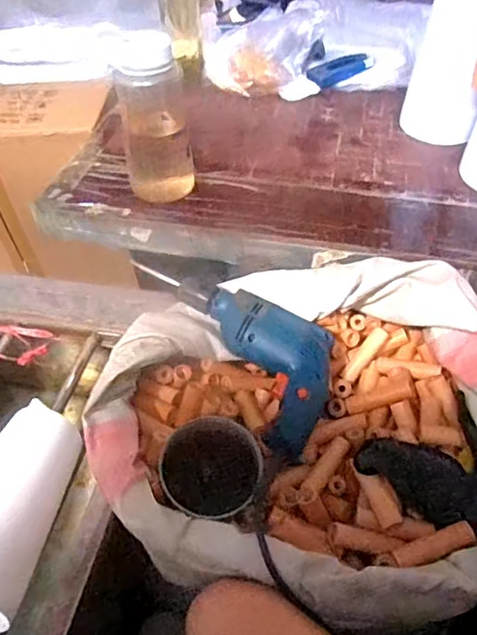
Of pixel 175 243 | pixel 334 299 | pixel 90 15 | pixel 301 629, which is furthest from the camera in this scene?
pixel 90 15

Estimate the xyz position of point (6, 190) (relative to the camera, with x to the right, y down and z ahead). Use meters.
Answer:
(-0.419, -0.229, 1.001)

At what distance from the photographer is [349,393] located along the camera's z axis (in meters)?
0.652

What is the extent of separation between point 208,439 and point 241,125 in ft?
1.883

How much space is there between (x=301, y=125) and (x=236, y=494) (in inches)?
25.75

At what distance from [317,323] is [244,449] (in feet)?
0.644

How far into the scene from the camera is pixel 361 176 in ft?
2.711

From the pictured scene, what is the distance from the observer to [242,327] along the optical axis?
2.109 feet

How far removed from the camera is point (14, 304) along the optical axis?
0.878 metres

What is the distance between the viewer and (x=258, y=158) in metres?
0.858

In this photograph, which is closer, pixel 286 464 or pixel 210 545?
pixel 210 545

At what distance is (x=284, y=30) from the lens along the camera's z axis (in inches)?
38.45

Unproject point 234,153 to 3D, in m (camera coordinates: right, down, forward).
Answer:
(-0.005, -0.259, 0.868)

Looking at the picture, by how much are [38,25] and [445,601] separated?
1244mm

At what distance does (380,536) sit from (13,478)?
0.408m

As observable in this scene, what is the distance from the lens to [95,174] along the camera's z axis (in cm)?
82.8

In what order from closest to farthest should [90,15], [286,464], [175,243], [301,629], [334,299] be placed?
[301,629], [286,464], [334,299], [175,243], [90,15]

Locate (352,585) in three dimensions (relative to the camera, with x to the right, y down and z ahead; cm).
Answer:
(10.4, 24.6, 47.2)

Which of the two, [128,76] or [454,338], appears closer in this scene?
[454,338]

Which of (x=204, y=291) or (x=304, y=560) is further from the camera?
(x=204, y=291)

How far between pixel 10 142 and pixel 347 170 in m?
0.576

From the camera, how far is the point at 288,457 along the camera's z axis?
0.562m

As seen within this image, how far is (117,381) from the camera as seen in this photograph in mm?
582
